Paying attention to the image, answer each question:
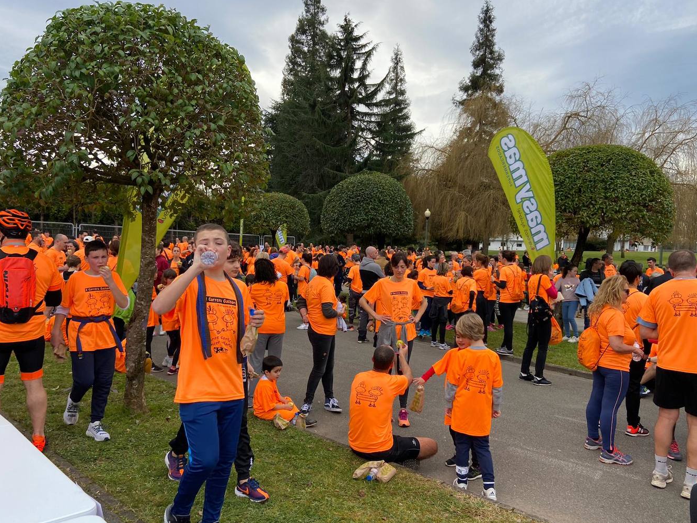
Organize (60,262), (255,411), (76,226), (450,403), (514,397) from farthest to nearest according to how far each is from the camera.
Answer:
(76,226), (60,262), (514,397), (255,411), (450,403)

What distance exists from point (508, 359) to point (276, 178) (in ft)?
114

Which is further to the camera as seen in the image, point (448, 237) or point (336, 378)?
point (448, 237)

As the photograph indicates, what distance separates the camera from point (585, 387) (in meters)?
7.63

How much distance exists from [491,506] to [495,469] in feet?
3.16

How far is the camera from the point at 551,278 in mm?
8185

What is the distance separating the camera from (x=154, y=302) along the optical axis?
8.53 ft

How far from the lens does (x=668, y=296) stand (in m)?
4.27

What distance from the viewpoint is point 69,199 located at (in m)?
5.14

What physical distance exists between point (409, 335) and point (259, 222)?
25029 mm

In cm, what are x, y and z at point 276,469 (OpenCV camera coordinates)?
(-66, 189, 416)

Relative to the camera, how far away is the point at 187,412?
2.72 meters

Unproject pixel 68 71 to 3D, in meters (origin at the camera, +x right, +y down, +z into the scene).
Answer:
(-2.47, -1.67, 4.01)

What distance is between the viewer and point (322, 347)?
226 inches

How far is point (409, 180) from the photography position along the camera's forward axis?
28.3m

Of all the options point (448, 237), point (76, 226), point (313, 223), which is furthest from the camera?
point (313, 223)

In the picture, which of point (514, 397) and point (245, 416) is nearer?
point (245, 416)

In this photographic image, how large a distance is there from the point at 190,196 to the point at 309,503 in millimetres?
3309

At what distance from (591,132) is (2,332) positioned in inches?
870

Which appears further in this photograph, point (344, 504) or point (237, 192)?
point (237, 192)

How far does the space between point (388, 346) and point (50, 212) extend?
6.26m

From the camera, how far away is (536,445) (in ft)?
17.1

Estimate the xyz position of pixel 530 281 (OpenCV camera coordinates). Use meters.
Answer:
(3.10, 0.35, 7.79)
